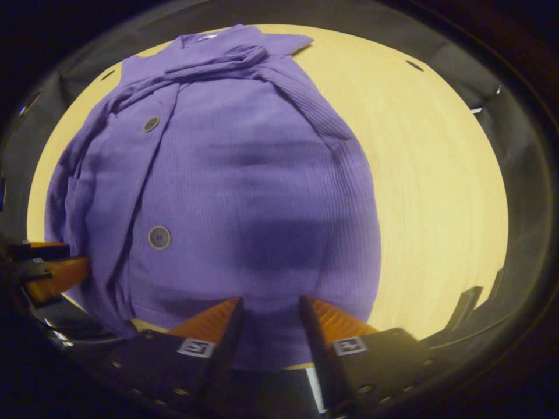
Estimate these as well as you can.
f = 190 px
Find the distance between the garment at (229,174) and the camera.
13.5 centimeters
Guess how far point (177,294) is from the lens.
11.7 centimeters
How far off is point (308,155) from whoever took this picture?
13.8 centimeters
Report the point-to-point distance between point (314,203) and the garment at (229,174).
6.7 centimeters
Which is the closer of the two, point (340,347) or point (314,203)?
point (340,347)
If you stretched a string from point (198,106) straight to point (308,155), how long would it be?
12.2 centimeters
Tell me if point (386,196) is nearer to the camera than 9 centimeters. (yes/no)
no
